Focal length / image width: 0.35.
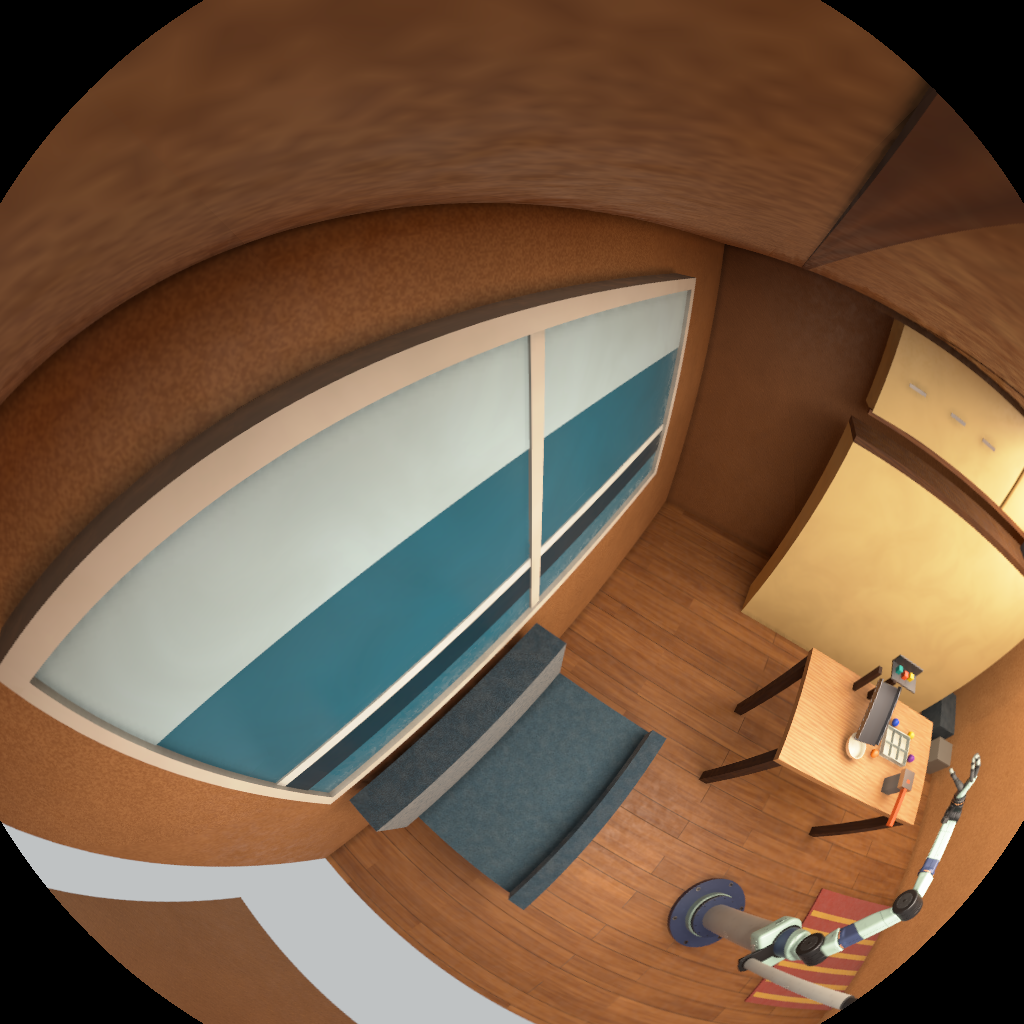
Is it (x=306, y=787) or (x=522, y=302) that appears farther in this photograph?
(x=306, y=787)

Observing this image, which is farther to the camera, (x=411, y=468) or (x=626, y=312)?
(x=626, y=312)

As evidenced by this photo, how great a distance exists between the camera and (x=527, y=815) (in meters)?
1.176

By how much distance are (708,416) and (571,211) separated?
2303 millimetres

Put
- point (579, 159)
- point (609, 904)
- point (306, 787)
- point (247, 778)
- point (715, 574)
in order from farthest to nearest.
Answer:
point (715, 574)
point (609, 904)
point (306, 787)
point (247, 778)
point (579, 159)

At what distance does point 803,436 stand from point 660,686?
6.615 feet

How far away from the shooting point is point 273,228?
0.238m

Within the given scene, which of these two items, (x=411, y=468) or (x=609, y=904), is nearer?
(x=411, y=468)

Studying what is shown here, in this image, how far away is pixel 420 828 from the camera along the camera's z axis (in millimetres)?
1426

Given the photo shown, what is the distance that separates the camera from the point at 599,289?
0.714 meters

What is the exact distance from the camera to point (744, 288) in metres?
1.693

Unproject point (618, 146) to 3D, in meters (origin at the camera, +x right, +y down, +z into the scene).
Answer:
(0.057, -0.196, 0.116)

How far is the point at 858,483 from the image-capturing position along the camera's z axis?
126.4 cm

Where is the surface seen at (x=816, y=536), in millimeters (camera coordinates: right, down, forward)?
(1804, 145, 1597)

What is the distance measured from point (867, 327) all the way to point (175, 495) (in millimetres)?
2927

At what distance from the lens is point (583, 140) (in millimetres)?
112

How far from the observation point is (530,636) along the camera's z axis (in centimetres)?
144.9

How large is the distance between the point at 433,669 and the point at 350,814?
116.9 cm

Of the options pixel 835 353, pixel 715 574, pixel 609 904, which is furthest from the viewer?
pixel 715 574

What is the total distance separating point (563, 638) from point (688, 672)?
0.900 m

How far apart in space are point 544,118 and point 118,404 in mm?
489

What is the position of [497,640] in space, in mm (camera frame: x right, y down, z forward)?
(-51, 448, 1203)

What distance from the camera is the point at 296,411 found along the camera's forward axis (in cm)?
34.9
